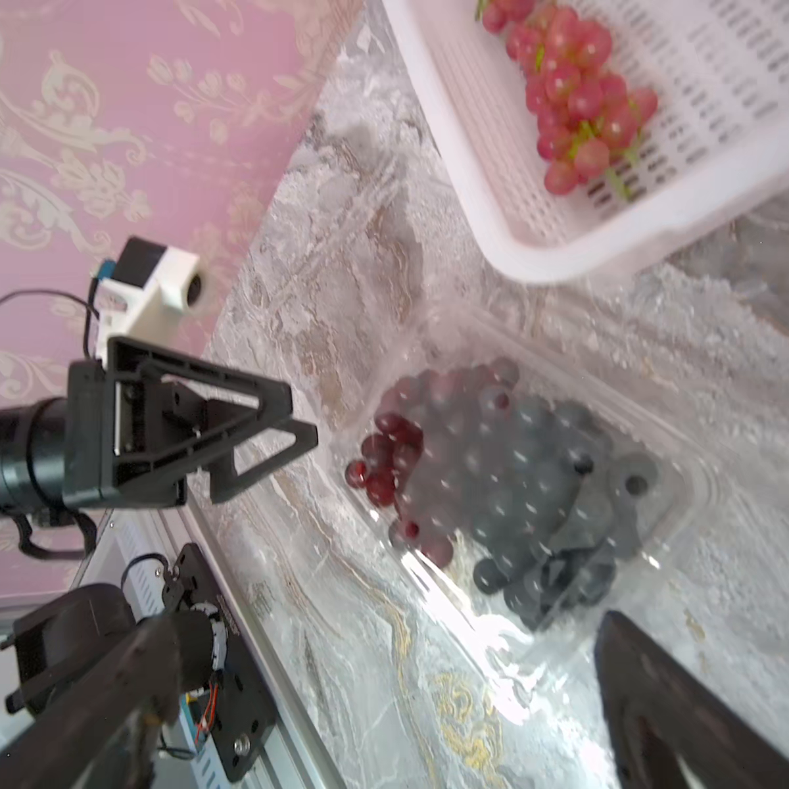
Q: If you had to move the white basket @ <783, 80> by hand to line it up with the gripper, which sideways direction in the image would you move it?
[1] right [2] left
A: 2
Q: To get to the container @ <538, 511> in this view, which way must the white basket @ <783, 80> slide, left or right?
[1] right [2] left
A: 2
